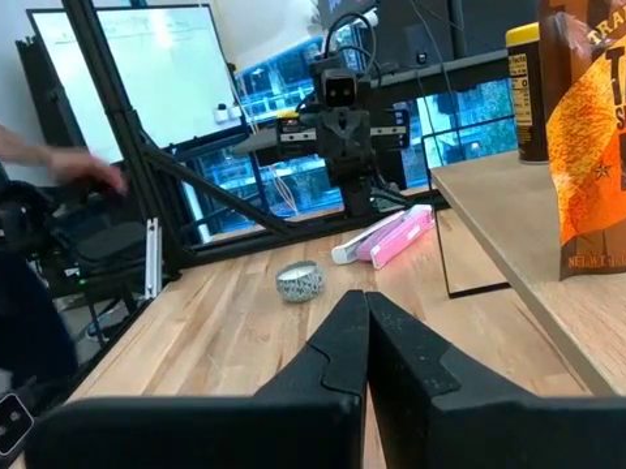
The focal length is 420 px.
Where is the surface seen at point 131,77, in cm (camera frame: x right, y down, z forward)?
(-114.7, -99.2, 270.1)

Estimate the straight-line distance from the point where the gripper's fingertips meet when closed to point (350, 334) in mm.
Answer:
31

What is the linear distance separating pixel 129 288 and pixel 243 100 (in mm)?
2757

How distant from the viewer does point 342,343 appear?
7.5 centimetres

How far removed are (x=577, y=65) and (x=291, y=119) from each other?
480mm

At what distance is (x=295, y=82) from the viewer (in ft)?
11.033

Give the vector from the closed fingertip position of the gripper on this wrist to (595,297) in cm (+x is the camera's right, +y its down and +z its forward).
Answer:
(9.8, 0.6, 5.4)

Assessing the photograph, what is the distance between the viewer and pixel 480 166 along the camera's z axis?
1.274ft

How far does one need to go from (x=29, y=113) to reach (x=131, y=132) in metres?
2.290

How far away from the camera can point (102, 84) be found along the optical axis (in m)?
0.693

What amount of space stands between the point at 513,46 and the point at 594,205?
21.7 centimetres

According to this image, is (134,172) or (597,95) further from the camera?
(134,172)

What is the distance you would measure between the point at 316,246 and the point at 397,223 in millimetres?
155

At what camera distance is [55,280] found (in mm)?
830

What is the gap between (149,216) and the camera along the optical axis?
2.508 ft

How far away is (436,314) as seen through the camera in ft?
1.454

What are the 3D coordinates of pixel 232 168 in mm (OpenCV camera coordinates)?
(-622, -514, 3329)

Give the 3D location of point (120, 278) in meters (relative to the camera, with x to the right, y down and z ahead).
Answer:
(-0.363, 0.083, 0.808)

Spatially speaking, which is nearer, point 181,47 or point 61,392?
point 61,392

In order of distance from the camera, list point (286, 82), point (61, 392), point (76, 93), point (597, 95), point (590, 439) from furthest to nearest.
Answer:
point (286, 82) > point (76, 93) > point (61, 392) > point (597, 95) > point (590, 439)

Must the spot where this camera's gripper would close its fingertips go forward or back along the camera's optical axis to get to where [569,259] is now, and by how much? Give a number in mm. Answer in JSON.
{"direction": "forward", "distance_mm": 69}

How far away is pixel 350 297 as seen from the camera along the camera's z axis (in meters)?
0.101

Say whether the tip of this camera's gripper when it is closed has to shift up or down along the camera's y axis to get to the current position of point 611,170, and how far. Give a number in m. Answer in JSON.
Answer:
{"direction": "up", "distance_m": 0.044}

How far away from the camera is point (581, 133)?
0.508ft

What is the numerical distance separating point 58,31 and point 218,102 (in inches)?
41.72

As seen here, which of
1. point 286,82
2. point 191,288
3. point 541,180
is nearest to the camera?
point 541,180

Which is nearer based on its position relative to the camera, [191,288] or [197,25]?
[191,288]
